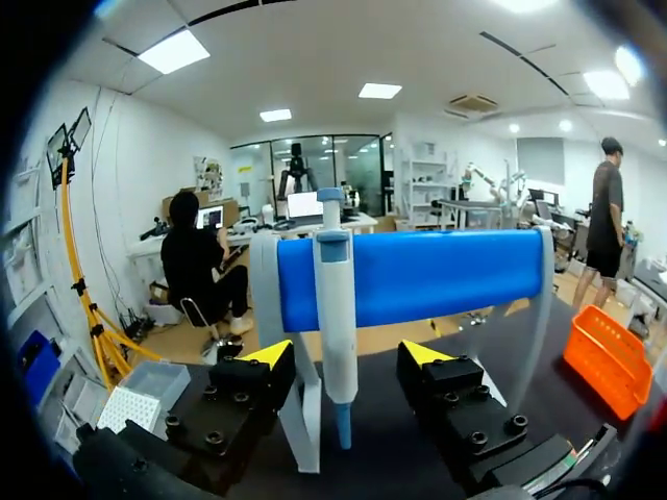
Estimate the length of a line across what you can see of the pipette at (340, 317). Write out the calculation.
Actual size ≈ 2.3 cm
Endpoints: (318, 319), (355, 317)
Size in the image = sqrt((355 - 318)^2 + (319 - 317)^2) = 37 px
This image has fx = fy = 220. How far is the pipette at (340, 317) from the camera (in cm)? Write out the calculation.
Depth = focal length * actual size / size in the image = 220 * 2.3 / 37 = 13.7 cm
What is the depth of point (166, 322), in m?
1.58
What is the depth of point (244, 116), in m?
3.41
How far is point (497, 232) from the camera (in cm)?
16.6
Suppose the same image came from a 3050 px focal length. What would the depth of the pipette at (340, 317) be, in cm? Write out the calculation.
Depth = focal length * actual size / size in the image = 3050 * 2.3 / 37 = 189.6 cm
